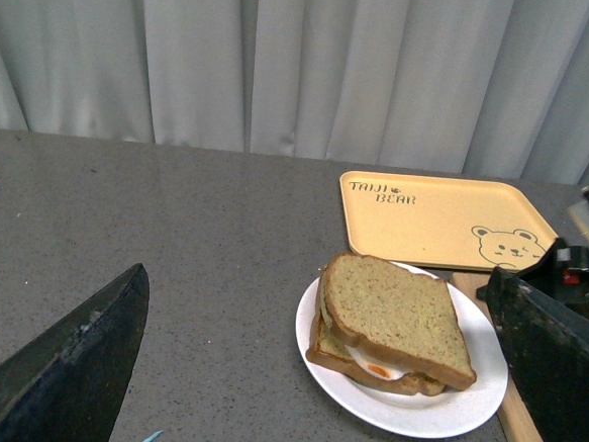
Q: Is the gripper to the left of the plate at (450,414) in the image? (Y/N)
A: Y.
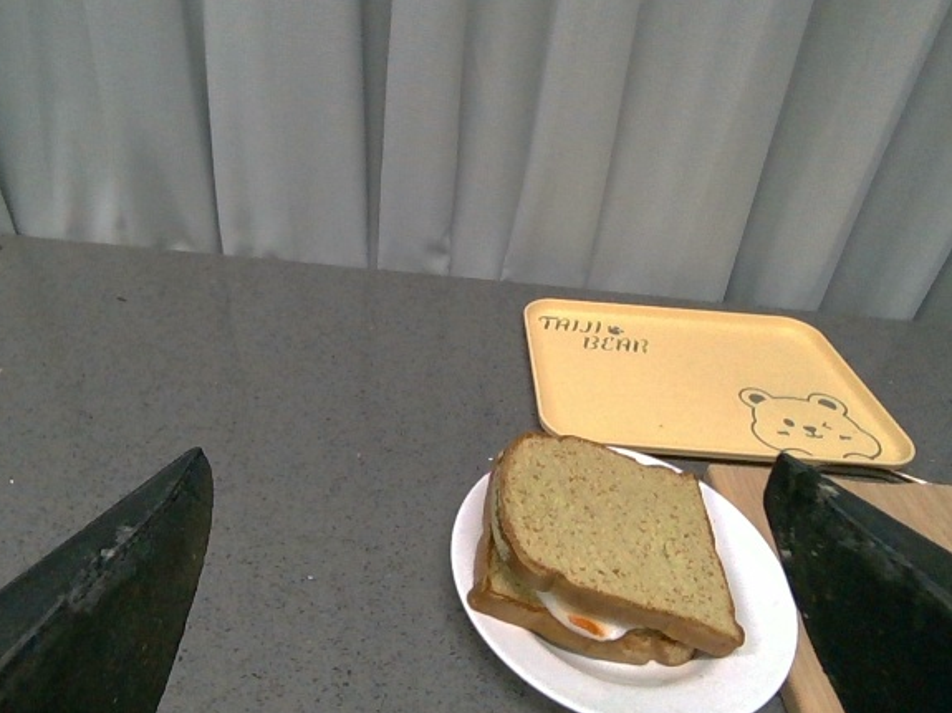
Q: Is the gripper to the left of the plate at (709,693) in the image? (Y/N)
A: Y.
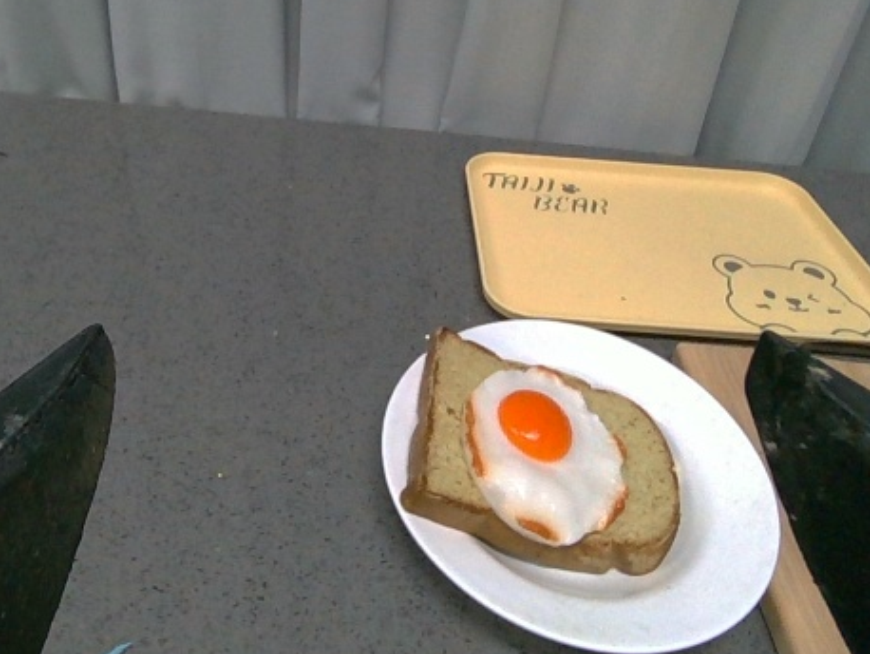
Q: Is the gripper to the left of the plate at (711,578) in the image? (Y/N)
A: Y.
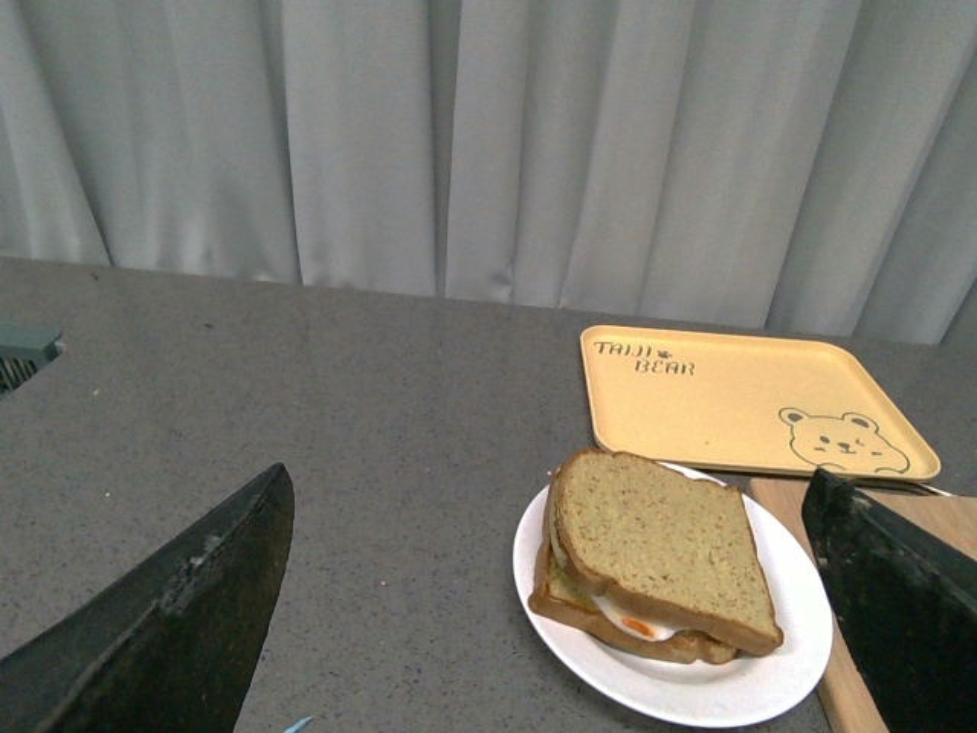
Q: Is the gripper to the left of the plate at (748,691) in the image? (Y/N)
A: Y.
